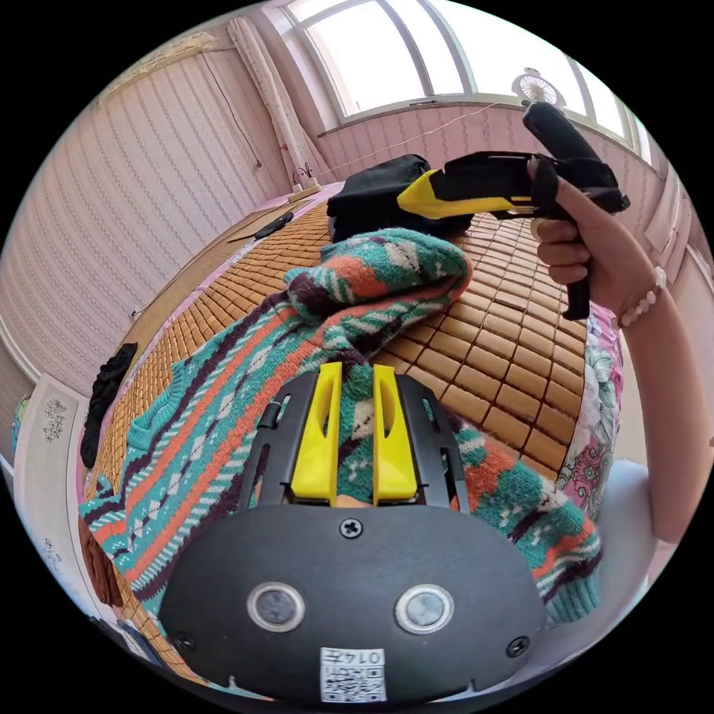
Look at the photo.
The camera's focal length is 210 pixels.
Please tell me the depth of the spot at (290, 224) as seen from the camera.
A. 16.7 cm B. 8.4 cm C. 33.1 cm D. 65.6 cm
D.

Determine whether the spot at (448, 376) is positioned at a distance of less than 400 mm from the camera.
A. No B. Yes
B.

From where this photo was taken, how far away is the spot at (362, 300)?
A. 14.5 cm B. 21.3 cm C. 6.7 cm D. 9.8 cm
B.

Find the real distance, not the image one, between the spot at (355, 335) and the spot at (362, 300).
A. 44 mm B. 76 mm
A.

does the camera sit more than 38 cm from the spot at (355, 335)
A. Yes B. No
B.

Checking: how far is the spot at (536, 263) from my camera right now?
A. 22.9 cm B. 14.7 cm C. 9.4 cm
A.

